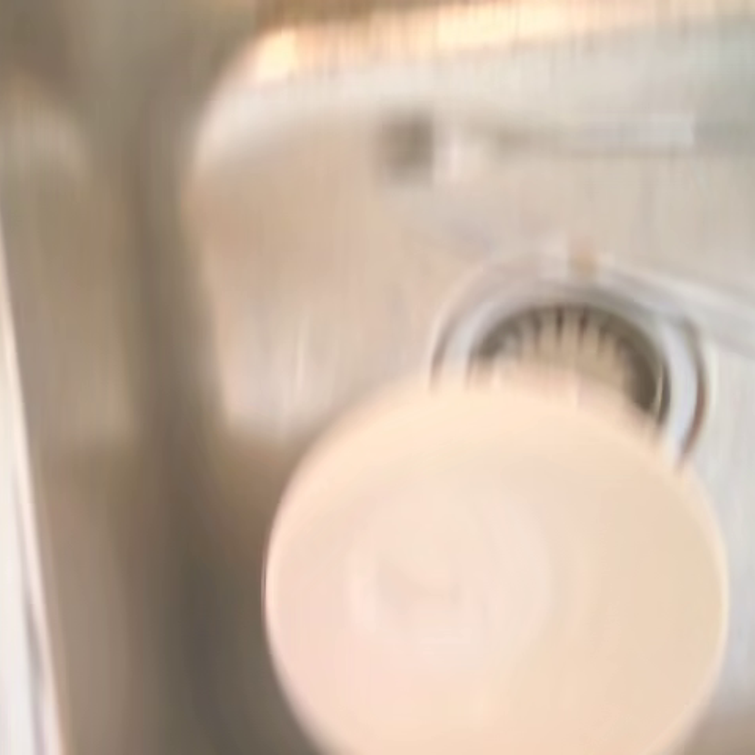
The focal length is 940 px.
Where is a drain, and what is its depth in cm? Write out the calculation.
Position in the image: (601, 334)
Endpoints: (464, 306), (702, 387)
Apparent span = √((702 - 464)² + (387 - 306)²) = 251 px
Physical span ≈ 11.8 cm
Depth = focal length × physical span / apparent span = 940 × 11.8 / 251 = 44.2 cm
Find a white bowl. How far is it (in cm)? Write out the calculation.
Position in the image: (496, 565)
Endpoints: (266, 567), (724, 567)
Apparent span = 724 - 266 = 458 px
Physical span ≈ 16.6 cm
Depth = focal length × physical span / apparent span = 940 × 16.6 / 458 = 34.1 cm
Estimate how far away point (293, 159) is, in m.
0.45
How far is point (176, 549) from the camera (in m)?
0.43
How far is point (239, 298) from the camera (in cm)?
45.2
